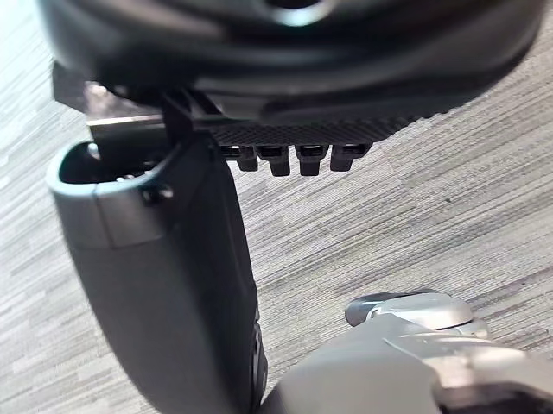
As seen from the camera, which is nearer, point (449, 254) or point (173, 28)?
point (173, 28)

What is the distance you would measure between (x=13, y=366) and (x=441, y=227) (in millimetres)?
1350

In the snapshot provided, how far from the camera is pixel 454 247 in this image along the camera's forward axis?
51.9cm

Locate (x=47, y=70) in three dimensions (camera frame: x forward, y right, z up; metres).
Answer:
(1.092, -1.024, 0.609)

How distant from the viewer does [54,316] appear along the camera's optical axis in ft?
2.647

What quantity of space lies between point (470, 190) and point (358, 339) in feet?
1.685

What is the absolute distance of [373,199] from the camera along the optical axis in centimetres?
58.1

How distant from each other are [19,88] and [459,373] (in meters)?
1.747

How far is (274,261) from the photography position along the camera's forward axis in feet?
2.063

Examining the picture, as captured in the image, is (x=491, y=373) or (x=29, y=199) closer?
(x=491, y=373)

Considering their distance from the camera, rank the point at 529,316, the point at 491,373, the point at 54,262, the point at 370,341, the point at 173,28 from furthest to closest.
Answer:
the point at 54,262 → the point at 529,316 → the point at 370,341 → the point at 491,373 → the point at 173,28

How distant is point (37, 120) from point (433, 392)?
4.865 feet

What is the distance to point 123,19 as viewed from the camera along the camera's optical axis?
35 mm

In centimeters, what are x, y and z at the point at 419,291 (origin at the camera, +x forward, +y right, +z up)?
(52.0, 27.2, -16.2)

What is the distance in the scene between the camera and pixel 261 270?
25.00 inches

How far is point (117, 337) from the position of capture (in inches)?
1.93

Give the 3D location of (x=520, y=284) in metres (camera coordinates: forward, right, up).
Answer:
(0.476, 0.439, -0.137)

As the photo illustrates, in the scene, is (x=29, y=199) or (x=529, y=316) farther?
(x=29, y=199)

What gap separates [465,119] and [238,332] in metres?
0.667

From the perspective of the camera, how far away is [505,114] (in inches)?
20.91

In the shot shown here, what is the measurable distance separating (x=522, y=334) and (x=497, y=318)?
4.4cm

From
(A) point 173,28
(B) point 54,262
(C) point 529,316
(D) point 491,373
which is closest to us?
(A) point 173,28

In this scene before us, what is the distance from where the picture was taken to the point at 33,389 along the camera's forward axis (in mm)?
781
